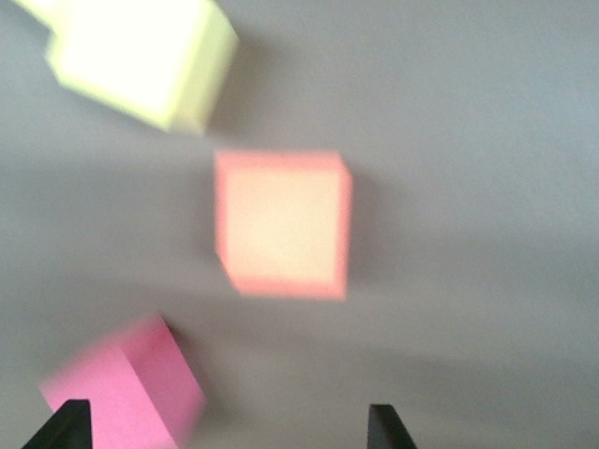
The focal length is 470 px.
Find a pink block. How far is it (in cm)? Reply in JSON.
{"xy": [139, 384], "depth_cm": 25.4}
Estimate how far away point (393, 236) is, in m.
0.277
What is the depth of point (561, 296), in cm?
27.0
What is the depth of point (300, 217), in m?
0.222
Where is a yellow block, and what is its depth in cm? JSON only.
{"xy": [143, 44], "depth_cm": 21.3}
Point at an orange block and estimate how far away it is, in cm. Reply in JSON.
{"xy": [282, 203], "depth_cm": 22.2}
